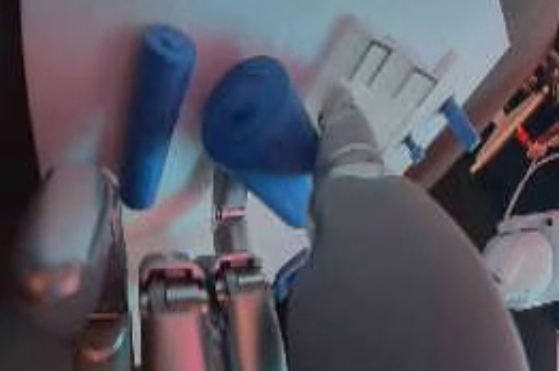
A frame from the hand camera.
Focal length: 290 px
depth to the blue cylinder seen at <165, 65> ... 6.4 cm
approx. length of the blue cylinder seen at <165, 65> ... 5.3 cm
